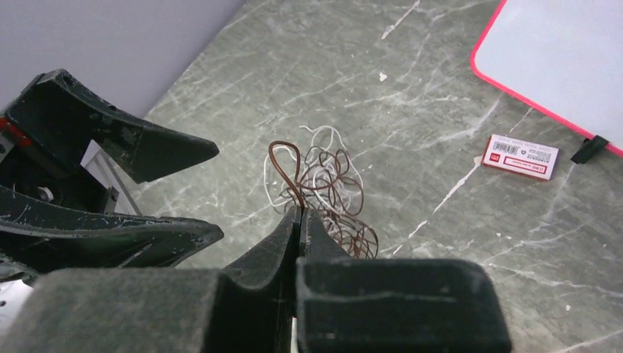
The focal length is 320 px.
[INFO] width (the small red-and-white box) (centimeters): 3.8
[INFO] camera depth of the small red-and-white box (centimeters): 36.1
